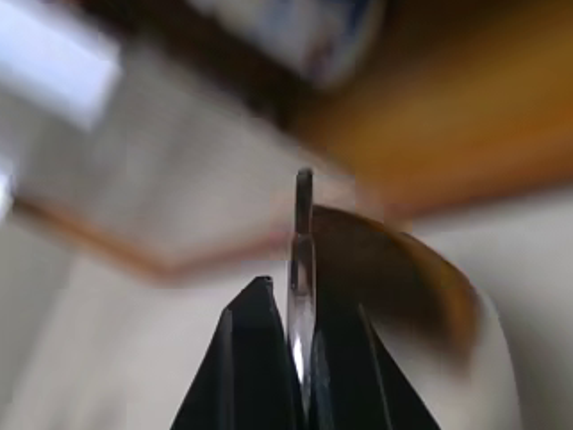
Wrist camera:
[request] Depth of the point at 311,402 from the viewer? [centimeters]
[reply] 8.0 cm
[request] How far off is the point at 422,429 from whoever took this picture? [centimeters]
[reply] 7.5 cm
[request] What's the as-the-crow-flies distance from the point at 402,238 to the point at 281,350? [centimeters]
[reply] 7.1 cm
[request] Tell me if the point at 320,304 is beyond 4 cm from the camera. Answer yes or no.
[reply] yes
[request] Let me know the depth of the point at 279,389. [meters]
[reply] 0.078 m
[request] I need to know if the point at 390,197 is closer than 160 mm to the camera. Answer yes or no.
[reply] no
